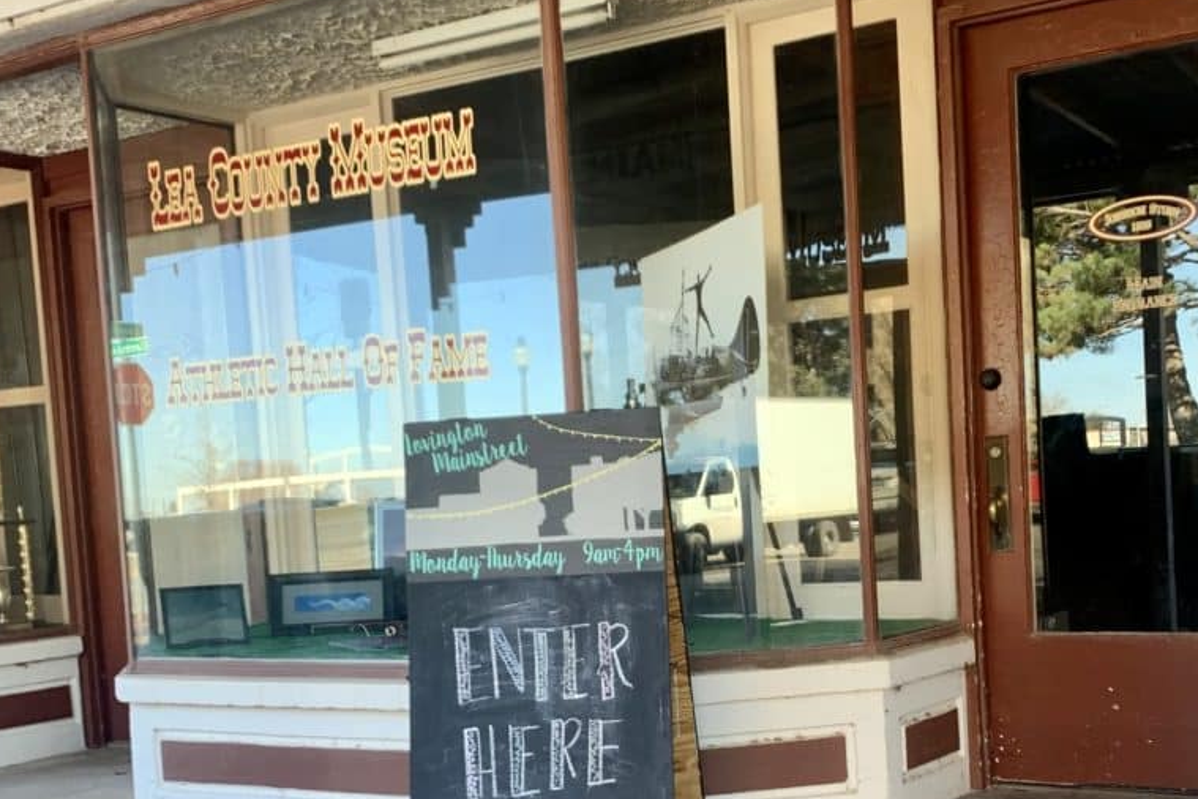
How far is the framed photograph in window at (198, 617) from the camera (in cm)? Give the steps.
Endpoints: (159, 615), (247, 615)
Actual size ≈ 35.2 cm
Apparent size = 247 - 159 = 88 px
Focal length ≈ 1440 px
Distance = focal length × actual size / apparent size = 1440 × 35.2 / 88 = 576.0 cm
